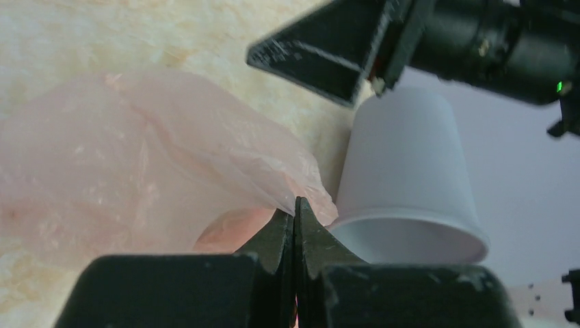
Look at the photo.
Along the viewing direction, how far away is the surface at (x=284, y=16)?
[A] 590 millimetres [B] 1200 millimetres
[A]

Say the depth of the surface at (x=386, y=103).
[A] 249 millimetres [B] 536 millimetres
[B]

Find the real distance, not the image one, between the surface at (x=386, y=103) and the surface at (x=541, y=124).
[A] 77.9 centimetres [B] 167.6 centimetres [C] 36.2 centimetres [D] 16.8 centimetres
[C]

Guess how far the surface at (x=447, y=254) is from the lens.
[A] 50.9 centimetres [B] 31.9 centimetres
[A]

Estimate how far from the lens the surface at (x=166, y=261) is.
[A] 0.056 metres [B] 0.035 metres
[B]

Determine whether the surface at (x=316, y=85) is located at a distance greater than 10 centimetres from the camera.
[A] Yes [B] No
[A]

